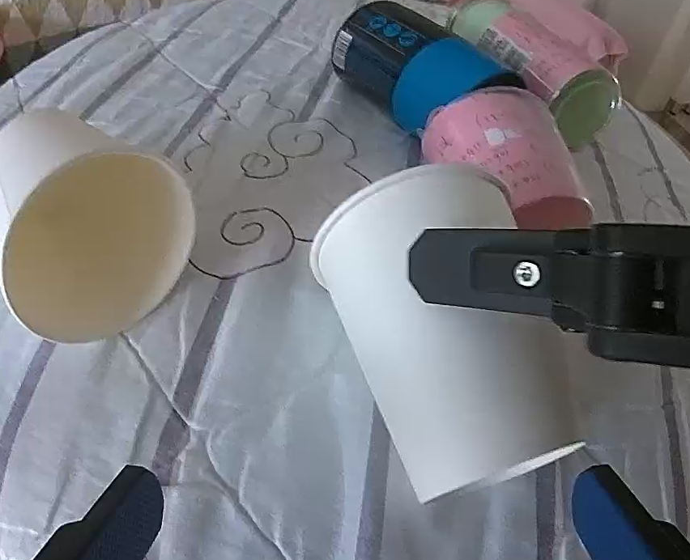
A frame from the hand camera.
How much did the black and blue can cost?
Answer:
Can't tell from the photo.
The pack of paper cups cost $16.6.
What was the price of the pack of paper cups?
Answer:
$16.6
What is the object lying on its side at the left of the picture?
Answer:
It is a white cup with its open end facing the camera.
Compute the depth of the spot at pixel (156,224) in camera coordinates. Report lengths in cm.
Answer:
17.0
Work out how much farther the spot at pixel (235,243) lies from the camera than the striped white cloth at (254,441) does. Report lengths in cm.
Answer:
5.4
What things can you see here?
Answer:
I can see two white cups, a black and blue cylindrical container, pink containers, a striped cloth with swirl designs, and parts of black grippers.
